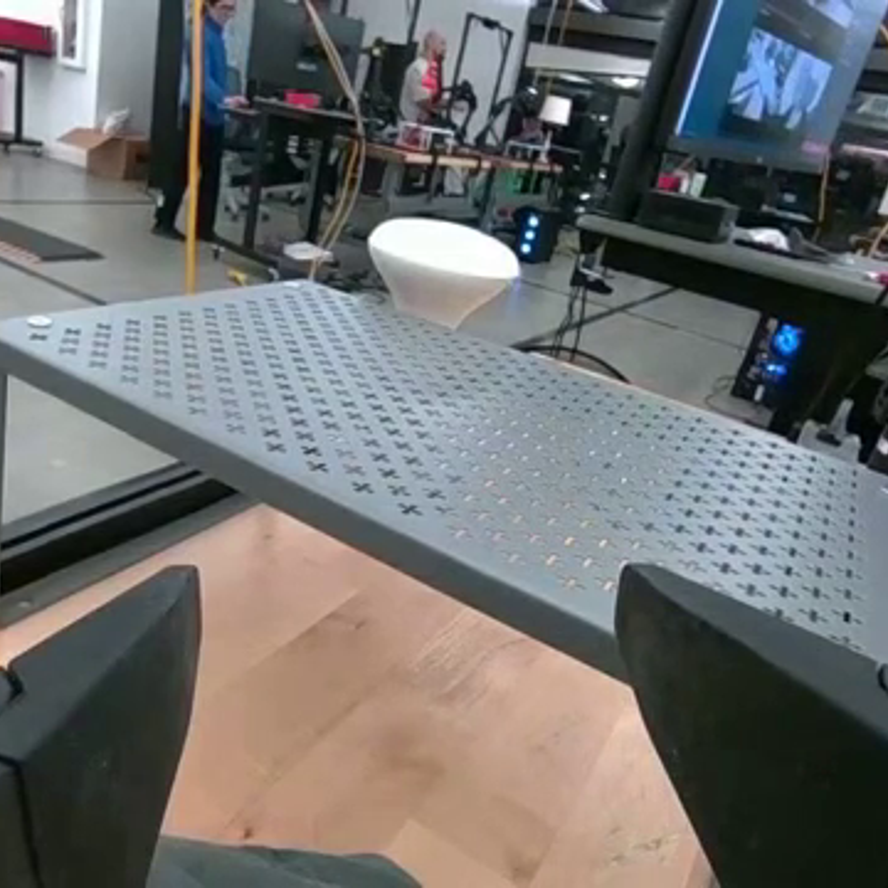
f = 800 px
fingertips to the perforated plate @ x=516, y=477 along approach axis (metres): 0.152
the perforated plate horizontal side vs hand: right
